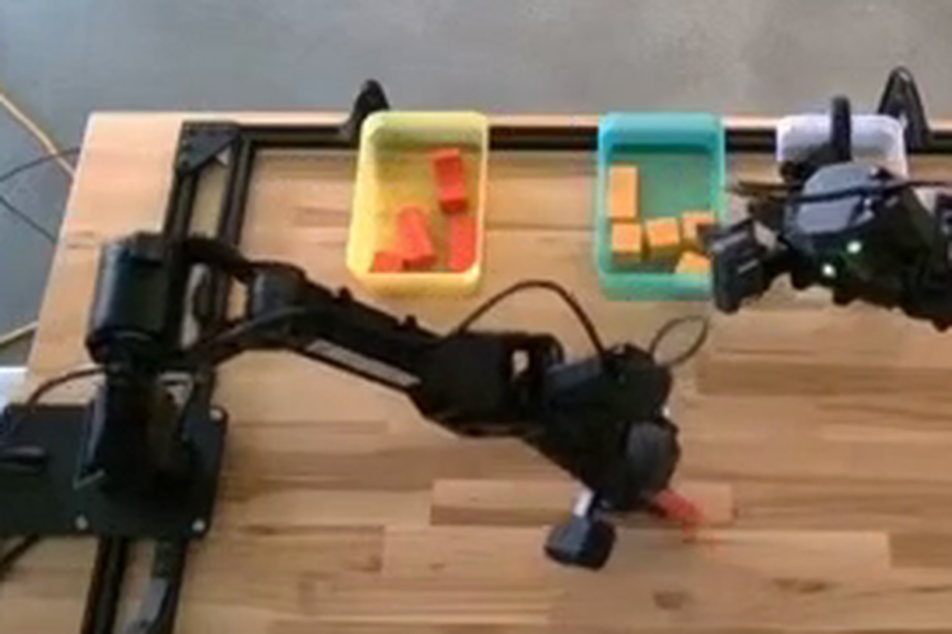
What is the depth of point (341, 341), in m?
0.746
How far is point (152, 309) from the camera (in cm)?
69.7
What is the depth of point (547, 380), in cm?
86.9
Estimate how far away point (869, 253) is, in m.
0.751
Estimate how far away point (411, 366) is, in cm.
79.1
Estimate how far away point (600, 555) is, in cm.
92.6
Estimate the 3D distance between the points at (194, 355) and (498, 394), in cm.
22.9
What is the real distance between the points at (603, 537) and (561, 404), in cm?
13.3
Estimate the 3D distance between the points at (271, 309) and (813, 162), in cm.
39.5
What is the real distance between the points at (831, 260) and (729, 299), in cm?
8.1
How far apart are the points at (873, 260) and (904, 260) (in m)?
0.023
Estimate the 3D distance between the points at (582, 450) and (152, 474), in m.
0.361
